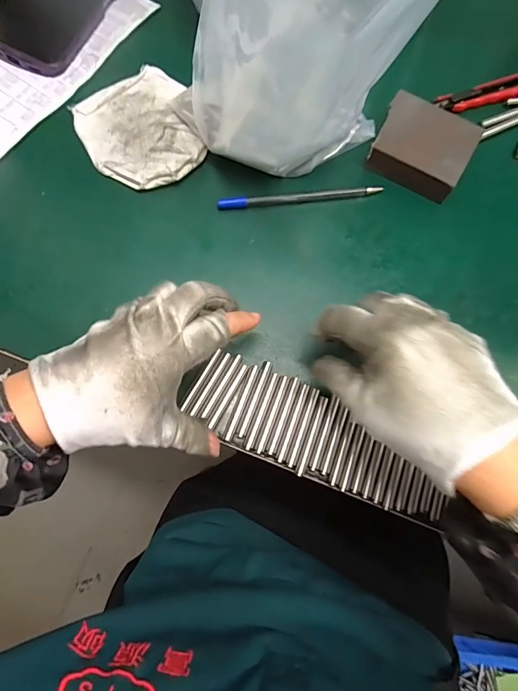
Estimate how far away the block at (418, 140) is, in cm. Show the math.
Edges: (382, 125), (467, 166)
Actual size ~ 8.1 cm
Size in pixels = sqrt((467 - 382)**2 + (166 - 125)**2) = 94 px
Focal length ~ 400 px
Depth = focal length * actual size / size in pixels = 400 * 8.1 / 94 = 34.5 cm
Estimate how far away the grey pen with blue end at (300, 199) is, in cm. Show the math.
Edges: (217, 205), (383, 191)
Actual size ~ 14.3 cm
Size in pixels = sqrt((383 - 217)**2 + (205 - 191)**2) = 167 px
Depth = focal length * actual size / size in pixels = 400 * 14.3 / 167 = 34.3 cm
